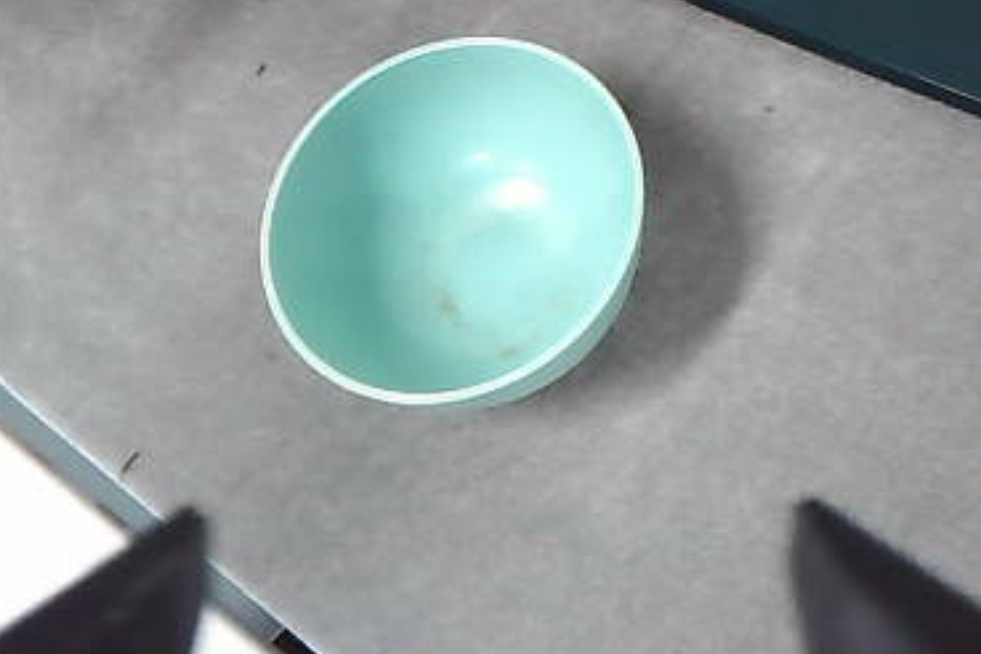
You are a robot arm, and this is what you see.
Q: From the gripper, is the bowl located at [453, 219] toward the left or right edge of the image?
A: Left
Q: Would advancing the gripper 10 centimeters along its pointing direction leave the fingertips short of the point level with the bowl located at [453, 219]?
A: Yes
